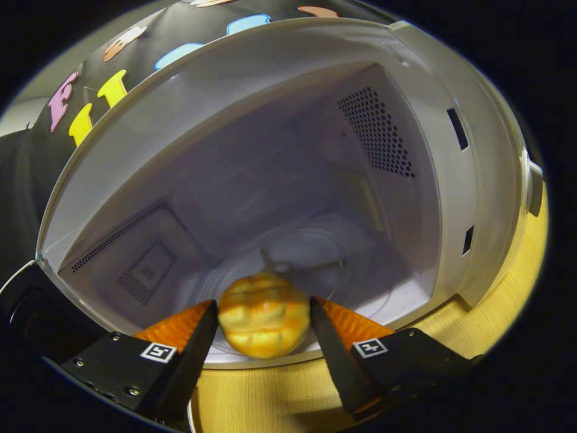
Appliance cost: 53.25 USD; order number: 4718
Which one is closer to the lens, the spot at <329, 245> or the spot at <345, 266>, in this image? The nearer one is the spot at <345, 266>.
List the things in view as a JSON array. ["open microwave", "round golden bun", "gripper fingers", "glass turntable", "colourful cut-out letters", "wooden tabletop"]
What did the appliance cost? The appliance cost 53.25 USD.
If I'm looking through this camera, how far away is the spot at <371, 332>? The spot at <371, 332> sits about 0.083 metres away.
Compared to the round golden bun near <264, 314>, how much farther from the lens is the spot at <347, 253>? My estimate is 0.106 metres.
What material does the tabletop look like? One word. Wood
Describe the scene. A gripper with black and orange fingers holds a round golden bun in front of an open microwave. The microwave is empty apart from its turntable and sits on a light wooden surface. Colourful cut-out letters are stuck on a dark backdrop behind it.
